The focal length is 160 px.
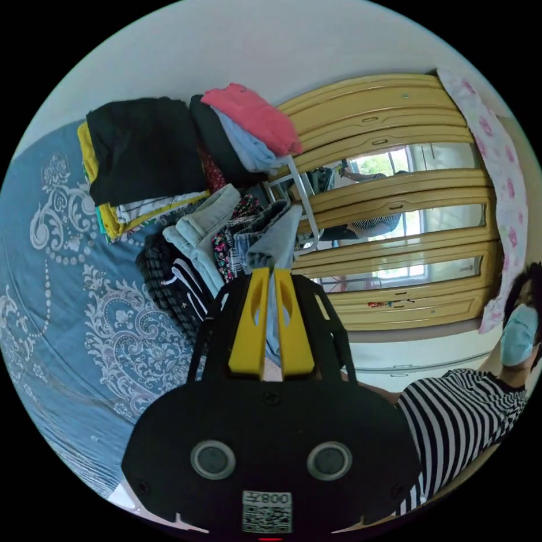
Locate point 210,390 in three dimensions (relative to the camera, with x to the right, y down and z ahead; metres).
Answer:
(-0.022, 0.043, 0.047)

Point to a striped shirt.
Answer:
[453, 415]

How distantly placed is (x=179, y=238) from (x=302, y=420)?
1.355ft

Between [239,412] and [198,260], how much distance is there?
1.154 ft

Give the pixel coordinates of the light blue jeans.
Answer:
(278, 238)

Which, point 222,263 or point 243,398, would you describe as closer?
point 243,398

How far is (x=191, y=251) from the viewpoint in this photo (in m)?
0.350

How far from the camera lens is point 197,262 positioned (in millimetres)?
356

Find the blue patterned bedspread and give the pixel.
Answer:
(57, 294)

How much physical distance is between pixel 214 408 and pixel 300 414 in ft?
0.096

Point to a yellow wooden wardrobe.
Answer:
[391,143]

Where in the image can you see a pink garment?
(251, 118)

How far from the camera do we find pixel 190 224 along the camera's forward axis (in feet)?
1.142

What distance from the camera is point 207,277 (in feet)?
1.217

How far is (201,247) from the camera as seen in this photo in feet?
1.118

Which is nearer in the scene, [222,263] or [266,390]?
[266,390]

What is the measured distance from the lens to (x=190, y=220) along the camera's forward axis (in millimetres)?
344

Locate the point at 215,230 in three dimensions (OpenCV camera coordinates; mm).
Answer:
(-137, -100, 377)

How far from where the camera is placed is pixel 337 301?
1544mm

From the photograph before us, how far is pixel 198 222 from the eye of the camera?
36.3 cm
